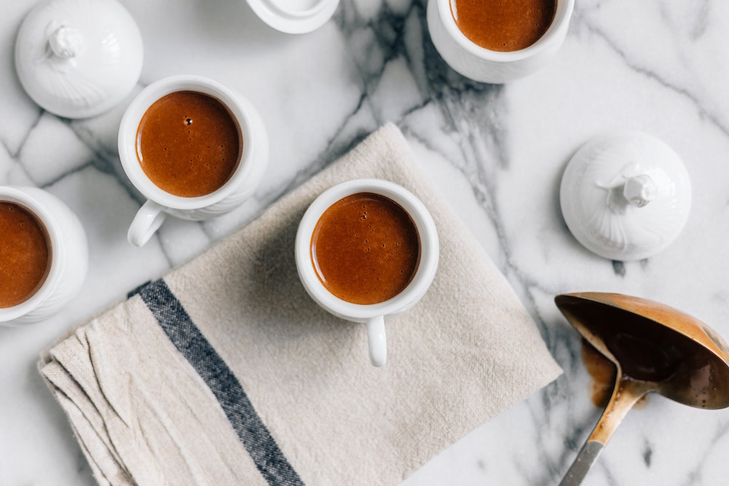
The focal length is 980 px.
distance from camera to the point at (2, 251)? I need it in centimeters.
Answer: about 43.4 centimeters
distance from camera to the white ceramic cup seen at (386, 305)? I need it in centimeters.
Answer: about 41.1 centimeters
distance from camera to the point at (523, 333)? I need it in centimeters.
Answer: about 44.9 centimeters
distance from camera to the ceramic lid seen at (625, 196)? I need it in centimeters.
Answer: about 42.5 centimeters
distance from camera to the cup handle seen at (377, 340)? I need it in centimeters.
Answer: about 40.6 centimeters
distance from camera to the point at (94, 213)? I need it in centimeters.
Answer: about 46.4 centimeters
